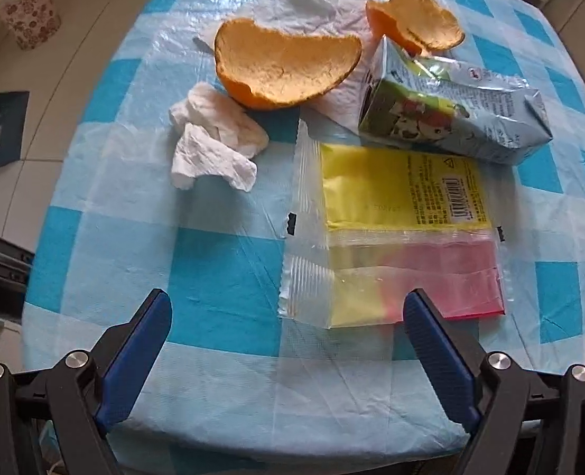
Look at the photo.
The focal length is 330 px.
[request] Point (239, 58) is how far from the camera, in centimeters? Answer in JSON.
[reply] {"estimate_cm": 17.1}
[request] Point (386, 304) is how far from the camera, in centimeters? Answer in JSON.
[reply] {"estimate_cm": 15.0}
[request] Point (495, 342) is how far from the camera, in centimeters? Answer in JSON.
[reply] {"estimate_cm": 15.4}
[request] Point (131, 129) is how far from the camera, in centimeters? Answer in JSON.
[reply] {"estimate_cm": 16.5}
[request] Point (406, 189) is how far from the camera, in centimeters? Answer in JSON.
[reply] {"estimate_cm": 17.1}
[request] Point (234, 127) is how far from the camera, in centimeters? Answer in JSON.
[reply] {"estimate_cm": 16.2}
